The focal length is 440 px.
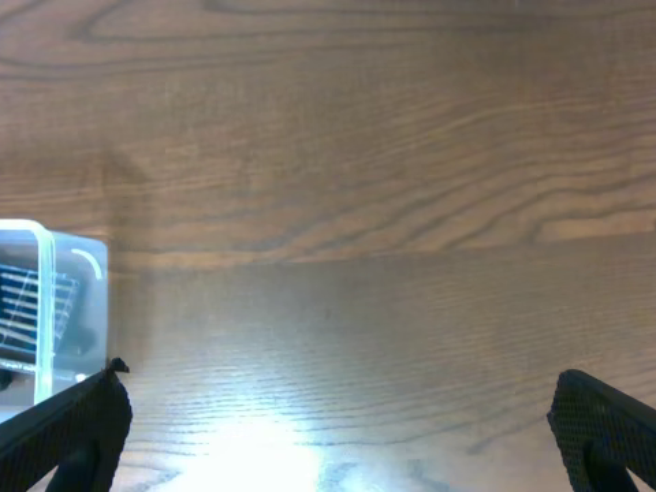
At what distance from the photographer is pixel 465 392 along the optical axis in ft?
1.260

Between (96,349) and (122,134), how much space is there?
207 mm

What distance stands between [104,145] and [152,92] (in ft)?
0.229

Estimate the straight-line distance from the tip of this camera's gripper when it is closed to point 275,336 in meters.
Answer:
0.317

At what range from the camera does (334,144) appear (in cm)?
40.8

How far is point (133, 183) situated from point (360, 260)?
0.229 metres

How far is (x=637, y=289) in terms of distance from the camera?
373mm

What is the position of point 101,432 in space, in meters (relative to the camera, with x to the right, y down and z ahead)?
(-0.044, 0.037, 0.088)

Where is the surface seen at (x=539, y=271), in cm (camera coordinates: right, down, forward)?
(18.4, 2.2, 38.3)

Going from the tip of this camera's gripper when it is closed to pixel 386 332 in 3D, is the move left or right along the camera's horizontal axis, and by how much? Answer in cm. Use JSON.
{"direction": "right", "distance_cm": 5.0}

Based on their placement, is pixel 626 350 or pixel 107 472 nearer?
pixel 107 472

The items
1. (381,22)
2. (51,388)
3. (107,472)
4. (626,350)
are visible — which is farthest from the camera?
(381,22)

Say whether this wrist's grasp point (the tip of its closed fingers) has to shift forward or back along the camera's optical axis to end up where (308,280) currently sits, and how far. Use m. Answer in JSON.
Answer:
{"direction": "forward", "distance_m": 0.309}

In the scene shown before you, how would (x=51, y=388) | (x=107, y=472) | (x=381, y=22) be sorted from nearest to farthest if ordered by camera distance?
(x=107, y=472) → (x=51, y=388) → (x=381, y=22)

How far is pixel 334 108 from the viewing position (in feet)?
1.346

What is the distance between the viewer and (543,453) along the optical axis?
1.229 ft

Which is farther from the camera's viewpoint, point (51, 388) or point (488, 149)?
point (488, 149)

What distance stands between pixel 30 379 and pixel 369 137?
395 mm

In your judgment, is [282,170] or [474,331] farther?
[282,170]

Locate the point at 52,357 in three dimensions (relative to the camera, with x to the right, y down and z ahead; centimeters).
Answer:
(-20.9, 8.5, 33.8)

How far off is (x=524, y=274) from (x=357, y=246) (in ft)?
0.485

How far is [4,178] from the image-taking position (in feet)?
1.449

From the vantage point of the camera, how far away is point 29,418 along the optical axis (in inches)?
2.85

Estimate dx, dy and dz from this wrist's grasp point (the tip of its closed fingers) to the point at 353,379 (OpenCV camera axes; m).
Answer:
(0.021, 0.084, 0.300)

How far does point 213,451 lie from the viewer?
1.330 ft

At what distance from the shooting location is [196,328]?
0.413 m

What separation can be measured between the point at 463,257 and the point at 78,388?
35.0cm
